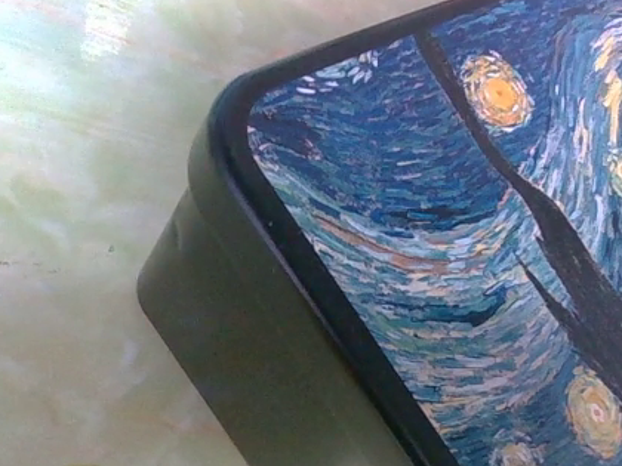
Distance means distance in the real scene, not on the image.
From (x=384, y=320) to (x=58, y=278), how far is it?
98mm

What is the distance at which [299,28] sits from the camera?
21.2 cm

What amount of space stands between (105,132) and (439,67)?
0.101 meters

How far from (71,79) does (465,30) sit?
0.364 feet

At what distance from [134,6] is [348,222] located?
0.133 metres

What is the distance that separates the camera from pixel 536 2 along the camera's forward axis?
0.421 feet

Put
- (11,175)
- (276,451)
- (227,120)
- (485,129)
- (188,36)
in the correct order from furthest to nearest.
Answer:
(188,36) → (11,175) → (276,451) → (485,129) → (227,120)

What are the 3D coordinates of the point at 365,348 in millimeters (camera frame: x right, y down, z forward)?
(8, 17, 82)

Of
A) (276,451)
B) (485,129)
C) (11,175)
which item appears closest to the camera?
(485,129)

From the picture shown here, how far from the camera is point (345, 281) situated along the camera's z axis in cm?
8.5

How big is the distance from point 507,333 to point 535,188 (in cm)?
3.1

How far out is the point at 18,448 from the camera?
0.134 m

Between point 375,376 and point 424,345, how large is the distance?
0.033 ft

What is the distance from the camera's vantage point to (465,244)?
0.316 ft

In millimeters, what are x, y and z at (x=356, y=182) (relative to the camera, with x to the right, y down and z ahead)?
(7, -8, 91)

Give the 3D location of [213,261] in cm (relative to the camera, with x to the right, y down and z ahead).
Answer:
(-1.7, 0.5, 10.9)

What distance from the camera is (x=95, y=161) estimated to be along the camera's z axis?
6.50 inches

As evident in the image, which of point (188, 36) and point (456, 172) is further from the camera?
point (188, 36)

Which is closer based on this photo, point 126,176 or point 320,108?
point 320,108

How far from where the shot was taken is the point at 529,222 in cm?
10.4

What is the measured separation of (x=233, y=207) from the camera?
8.5 cm

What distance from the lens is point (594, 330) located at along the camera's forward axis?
102 mm

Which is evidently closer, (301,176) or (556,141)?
(301,176)
